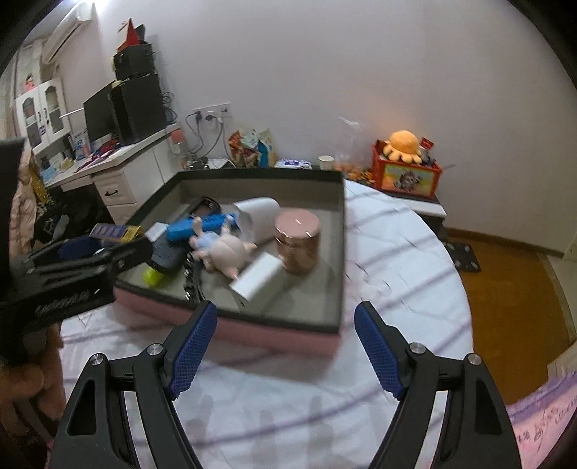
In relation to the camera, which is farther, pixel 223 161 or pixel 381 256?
pixel 223 161

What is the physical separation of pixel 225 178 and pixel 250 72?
0.96m

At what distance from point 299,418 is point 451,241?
1.57 meters

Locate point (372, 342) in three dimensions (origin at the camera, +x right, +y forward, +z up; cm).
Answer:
(4.0, 8.9, -4.3)

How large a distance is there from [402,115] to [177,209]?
43.98 inches

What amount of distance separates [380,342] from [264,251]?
20.4cm

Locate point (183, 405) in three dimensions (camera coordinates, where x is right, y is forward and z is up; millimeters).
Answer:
(-88, 142, -137)

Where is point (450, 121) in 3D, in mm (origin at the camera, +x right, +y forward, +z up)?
(885, 793, 668)

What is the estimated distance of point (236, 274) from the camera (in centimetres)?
22.6

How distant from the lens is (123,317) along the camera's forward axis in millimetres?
207

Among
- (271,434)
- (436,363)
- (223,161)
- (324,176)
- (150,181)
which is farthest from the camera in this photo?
(223,161)

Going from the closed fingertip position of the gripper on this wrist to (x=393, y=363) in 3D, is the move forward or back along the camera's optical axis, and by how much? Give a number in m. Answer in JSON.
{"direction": "back", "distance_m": 0.062}

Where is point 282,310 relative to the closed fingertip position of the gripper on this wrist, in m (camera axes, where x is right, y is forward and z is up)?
(-0.003, 0.081, -0.025)

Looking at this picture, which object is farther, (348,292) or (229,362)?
(348,292)

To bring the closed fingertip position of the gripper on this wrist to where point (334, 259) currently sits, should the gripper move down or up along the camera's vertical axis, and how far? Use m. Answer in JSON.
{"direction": "up", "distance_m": 0.022}

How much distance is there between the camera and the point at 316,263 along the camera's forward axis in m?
0.24

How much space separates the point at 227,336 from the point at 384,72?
120.8 centimetres

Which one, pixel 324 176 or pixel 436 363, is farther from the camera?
pixel 324 176

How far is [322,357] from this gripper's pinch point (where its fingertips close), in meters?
0.08

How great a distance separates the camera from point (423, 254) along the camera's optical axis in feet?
0.81

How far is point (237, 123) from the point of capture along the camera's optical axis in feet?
3.60

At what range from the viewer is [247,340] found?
6.86 inches

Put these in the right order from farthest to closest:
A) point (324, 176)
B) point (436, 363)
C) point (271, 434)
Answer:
point (324, 176), point (271, 434), point (436, 363)

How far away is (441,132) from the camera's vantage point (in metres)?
0.85

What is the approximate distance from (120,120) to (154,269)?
1.16 m

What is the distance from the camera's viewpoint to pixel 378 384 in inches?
5.83

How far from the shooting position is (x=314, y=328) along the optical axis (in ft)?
0.46
